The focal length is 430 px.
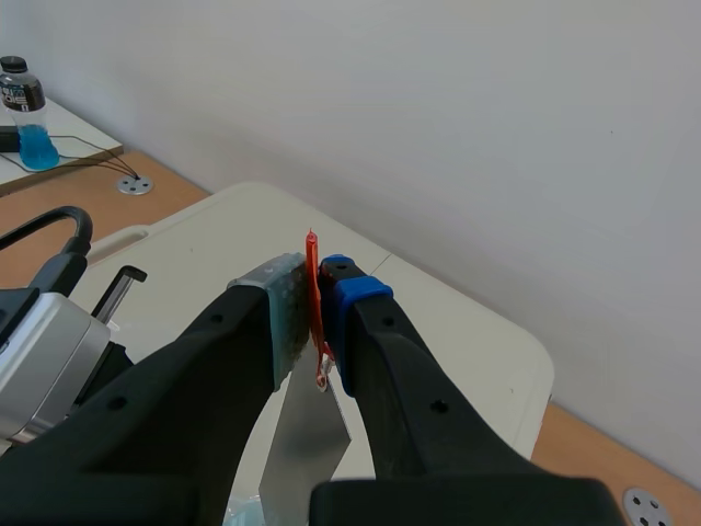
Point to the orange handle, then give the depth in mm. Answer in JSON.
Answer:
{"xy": [314, 311], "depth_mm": 124}

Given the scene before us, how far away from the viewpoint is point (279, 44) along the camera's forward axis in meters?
0.715

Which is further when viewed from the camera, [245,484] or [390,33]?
[390,33]

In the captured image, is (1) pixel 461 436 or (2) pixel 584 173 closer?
(1) pixel 461 436

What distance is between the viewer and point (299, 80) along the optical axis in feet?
2.400

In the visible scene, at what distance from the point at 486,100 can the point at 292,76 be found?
0.335m

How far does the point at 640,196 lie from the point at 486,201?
0.204m

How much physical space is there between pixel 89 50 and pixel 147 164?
0.276 meters

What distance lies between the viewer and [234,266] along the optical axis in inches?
22.00

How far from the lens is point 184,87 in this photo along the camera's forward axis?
875mm

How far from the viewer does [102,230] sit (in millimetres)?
846

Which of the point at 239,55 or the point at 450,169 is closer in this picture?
the point at 450,169

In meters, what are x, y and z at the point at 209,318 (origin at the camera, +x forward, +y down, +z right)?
(0.089, 0.012, -0.030)

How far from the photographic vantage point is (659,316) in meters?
0.626

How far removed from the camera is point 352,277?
0.356 feet

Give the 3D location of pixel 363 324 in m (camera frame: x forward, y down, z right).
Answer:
(0.091, 0.014, 0.001)

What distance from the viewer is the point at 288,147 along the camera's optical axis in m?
0.818

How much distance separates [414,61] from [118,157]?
2.562 feet
